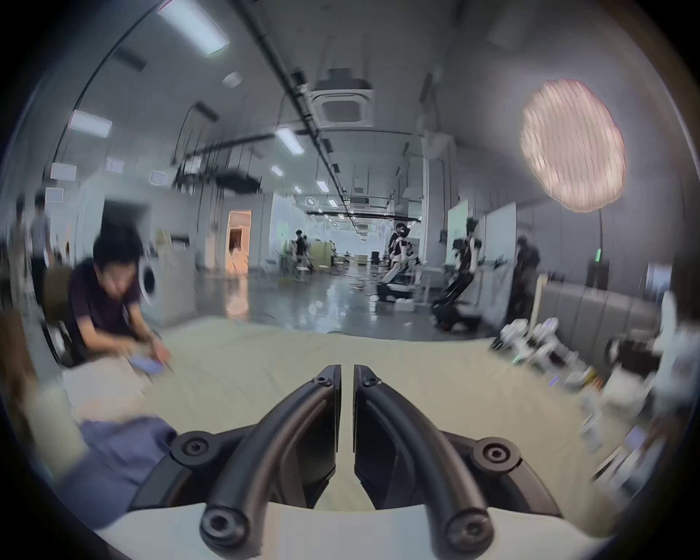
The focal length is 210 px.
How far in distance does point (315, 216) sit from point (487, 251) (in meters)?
5.831

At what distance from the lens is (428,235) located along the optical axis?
5.638 meters

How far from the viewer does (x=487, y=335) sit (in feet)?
7.705

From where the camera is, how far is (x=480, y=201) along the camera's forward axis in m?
5.711

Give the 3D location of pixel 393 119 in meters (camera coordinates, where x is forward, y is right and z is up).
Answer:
(4.376, 1.152, 4.316)

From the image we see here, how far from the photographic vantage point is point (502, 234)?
2.470 meters

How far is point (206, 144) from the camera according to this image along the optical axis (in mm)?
4271

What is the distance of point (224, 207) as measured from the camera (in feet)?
20.615

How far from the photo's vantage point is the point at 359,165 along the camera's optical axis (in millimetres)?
6850

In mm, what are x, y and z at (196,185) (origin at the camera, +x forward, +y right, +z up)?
(5423, -5382, 3323)

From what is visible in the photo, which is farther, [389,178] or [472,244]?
[389,178]

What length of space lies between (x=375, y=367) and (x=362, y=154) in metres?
7.250

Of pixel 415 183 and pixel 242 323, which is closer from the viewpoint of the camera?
pixel 242 323

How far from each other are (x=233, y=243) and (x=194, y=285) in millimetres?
5165

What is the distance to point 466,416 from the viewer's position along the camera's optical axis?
0.429m

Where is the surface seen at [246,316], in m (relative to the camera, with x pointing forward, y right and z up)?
(2.491, -1.379, -0.477)

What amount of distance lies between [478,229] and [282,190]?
629.3 cm

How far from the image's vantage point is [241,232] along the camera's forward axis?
6.543m

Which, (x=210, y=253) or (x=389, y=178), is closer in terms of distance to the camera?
(x=210, y=253)

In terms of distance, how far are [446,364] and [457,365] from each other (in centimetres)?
5.1

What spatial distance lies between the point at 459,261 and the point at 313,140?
4.077m

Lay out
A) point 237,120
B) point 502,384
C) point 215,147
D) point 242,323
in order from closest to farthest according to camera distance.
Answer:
point 502,384 < point 242,323 < point 237,120 < point 215,147

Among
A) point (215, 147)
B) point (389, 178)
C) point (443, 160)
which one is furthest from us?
point (389, 178)
